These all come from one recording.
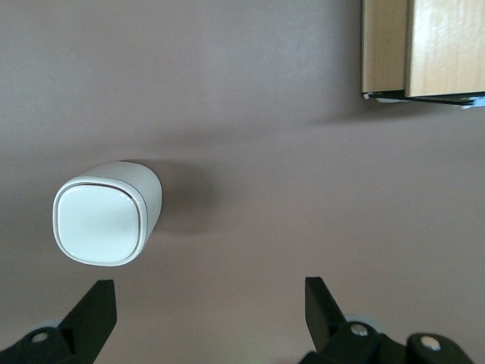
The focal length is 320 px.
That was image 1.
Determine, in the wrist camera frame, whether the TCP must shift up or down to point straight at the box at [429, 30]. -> up
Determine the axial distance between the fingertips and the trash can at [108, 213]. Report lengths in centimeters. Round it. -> 28 cm
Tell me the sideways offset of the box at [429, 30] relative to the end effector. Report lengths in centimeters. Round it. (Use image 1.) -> 23 cm right
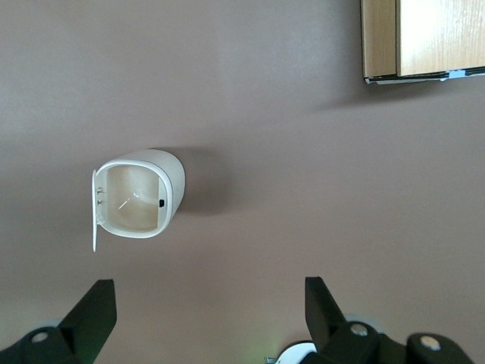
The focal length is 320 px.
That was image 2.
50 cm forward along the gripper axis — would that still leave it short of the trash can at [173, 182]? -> nope
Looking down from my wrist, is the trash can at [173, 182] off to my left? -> yep
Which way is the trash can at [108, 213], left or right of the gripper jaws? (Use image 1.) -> left
